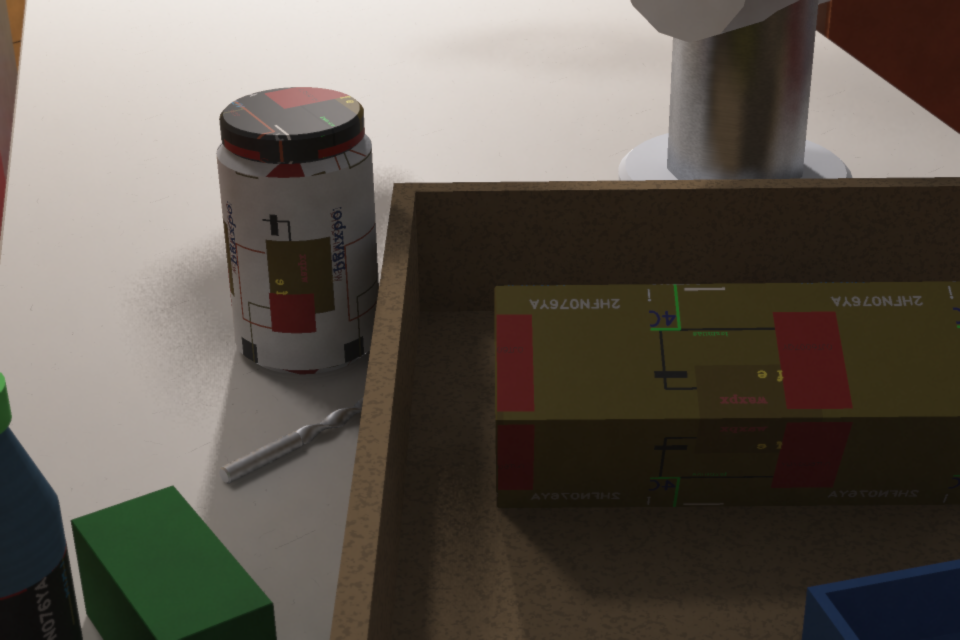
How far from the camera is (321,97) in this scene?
785 mm

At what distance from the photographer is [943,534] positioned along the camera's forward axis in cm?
66.8

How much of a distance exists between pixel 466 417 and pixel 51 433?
20.2 centimetres

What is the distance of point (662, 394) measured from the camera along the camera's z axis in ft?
2.105

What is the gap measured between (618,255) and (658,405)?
0.213 m

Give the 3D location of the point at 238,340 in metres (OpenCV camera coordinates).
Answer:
(-0.126, 0.011, 0.811)

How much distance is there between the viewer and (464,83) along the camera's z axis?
3.918ft

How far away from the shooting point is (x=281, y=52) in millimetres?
1267

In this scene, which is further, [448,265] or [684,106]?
[684,106]

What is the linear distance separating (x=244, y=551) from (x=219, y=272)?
0.277 metres

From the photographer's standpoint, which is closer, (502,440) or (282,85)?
(502,440)

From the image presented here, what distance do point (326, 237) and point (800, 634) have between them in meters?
0.302

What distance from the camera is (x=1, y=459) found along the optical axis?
48.6 centimetres

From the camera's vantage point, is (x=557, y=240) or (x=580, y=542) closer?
(x=580, y=542)

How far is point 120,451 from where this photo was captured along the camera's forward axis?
741 millimetres

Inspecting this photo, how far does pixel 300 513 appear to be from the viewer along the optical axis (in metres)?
0.693

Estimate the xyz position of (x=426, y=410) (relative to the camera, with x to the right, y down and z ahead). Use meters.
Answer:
(-0.026, 0.045, 0.764)
